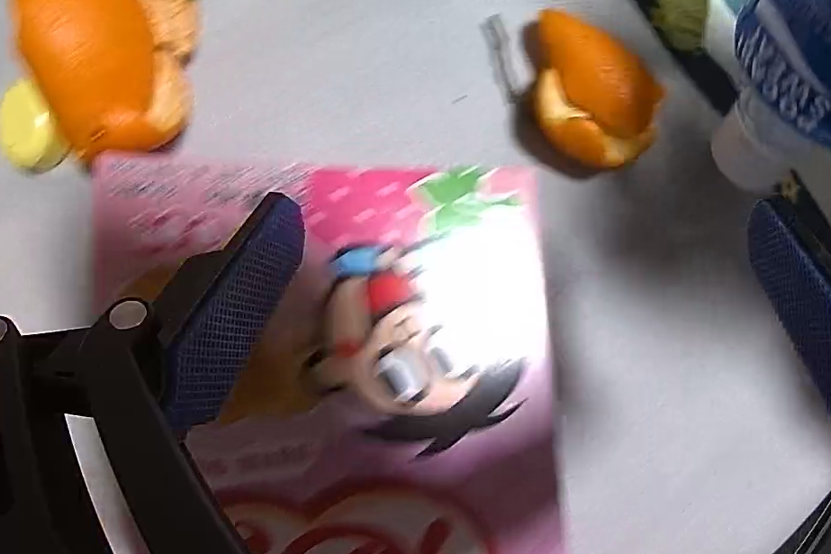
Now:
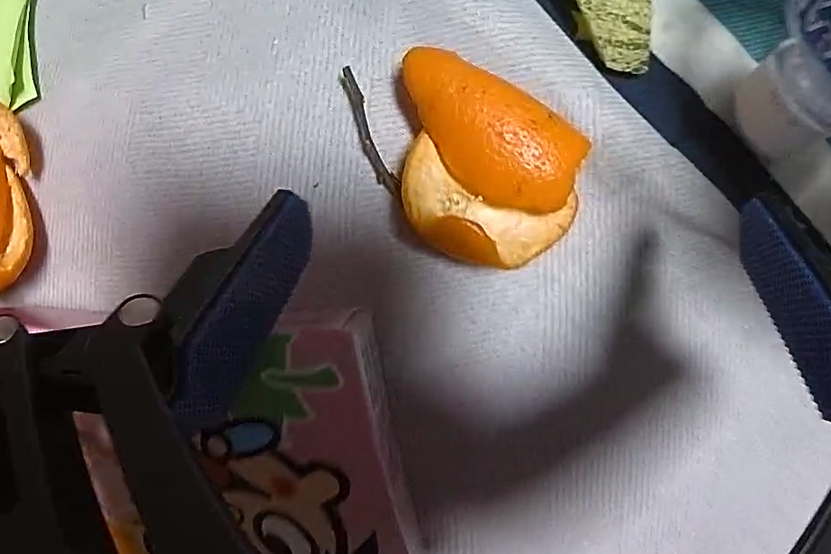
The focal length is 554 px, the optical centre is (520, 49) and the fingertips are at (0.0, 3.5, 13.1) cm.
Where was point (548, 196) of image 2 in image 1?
[635, 122]
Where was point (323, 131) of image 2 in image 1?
[471, 57]
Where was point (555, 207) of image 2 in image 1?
[640, 130]
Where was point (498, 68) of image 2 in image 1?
[606, 31]
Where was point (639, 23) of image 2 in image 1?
[699, 18]
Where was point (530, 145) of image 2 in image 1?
[626, 83]
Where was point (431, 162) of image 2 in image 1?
[558, 86]
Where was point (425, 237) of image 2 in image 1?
[549, 135]
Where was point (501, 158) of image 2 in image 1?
[605, 88]
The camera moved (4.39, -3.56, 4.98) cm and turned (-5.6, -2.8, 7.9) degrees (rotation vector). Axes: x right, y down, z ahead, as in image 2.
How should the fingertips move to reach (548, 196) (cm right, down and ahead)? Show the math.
Same point in image 1: (635, 122)
Lens distortion: small
Without the rotation = (635, 122) rotated by (5.6, 2.8, -7.9) degrees = (668, 50)
Disparity in y = 50 - 196 = -146 px
Pixels from centre = 50 - 49 = 1 px
Depth = (focal length * move down - pixels from centre * move ahead) / disparity = (554 * (-3.56) - 1 * 4.98) / (-146) = (-1972.24 - 4.98) / (-146) = -1977.22 / (-146) = 13.5 cm
Right of the camera = (x - centre x) * depth / focal length = (548 - 520) * 13.5 / 554 = 0.7 cm
Down from the camera = (y - centre y) * depth / focal length = (196 - 49) * 13.5 / 554 = 3.6 cm
From the fingertips = (right, down, depth) - fingertips = (0.7, 3.6, 13.5) - (0.0, 3.5, 13.1) = (0.7, 0.1, 0.4) cm
Between the fingers? yes
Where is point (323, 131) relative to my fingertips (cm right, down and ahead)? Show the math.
Same point in image 1: (471, 57)
Lens distortion: small
Without the rotation = (471, 57) rotated by (5.6, 2.8, -7.9) degrees = (496, 8)
Disparity in x = 496 - 323 = 173 px
Pixels from centre = 496 - 520 = -24 px
Depth = (focal length * move right - pixels from centre * move ahead) / disparity = (554 * 4.39 - (-24) * 4.98) / 173 = (2432.06 - (-119.52)) / 173 = 2551.58 / 173 = 14.7 cm
Right of the camera ≈ -5.5 cm
Down from the camera ≈ 2.3 cm
From the fingertips = (right, down, depth) - fingertips = (-5.5, 2.3, 14.7) - (0.0, 3.5, 13.1) = (-5.5, -1.2, 1.6) cm
Between the fingers? no
